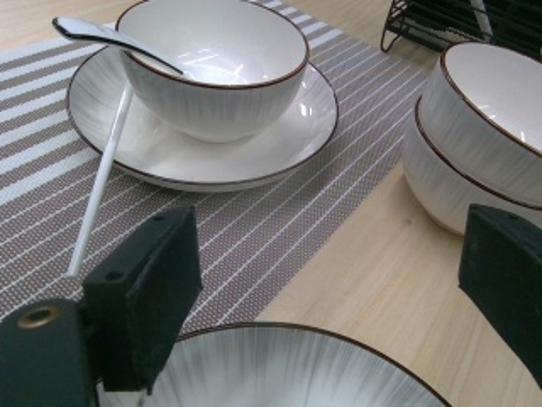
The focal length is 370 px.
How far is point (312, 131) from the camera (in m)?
0.268
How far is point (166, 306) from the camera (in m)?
0.078
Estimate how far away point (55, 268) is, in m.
0.188
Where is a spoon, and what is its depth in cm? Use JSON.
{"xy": [78, 29], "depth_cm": 17.0}
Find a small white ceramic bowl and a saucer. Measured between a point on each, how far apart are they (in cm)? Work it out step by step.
Small white ceramic bowl: pixel (237, 48), depth ≈ 26.6 cm
Saucer: pixel (178, 163), depth ≈ 23.8 cm
Offset across the image ≈ 9.3 cm
Depth offset = 26.6 − 23.8 = 2.8 cm
Total distance = √(offset across the image² + depth offset²) = √(9.3² + 2.8²) = 9.7 cm
